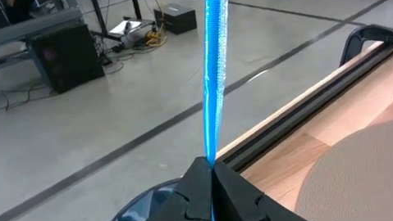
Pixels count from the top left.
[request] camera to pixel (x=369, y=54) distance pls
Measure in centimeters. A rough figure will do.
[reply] 42 centimeters.
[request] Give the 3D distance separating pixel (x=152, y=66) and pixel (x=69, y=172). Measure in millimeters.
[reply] 1288 millimeters.
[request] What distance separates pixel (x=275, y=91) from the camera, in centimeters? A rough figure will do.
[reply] 190 centimeters.
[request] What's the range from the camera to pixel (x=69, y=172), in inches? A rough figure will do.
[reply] 58 inches.
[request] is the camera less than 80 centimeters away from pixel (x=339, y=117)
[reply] Yes.
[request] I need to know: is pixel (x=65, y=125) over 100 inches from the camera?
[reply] No.
